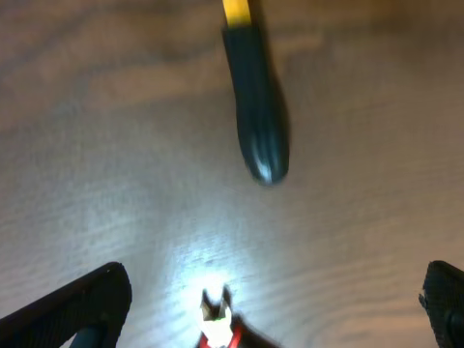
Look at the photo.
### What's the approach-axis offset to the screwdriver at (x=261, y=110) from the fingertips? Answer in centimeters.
7.2

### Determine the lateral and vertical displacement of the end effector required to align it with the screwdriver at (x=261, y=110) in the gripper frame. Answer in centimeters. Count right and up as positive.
-0.5, 3.7

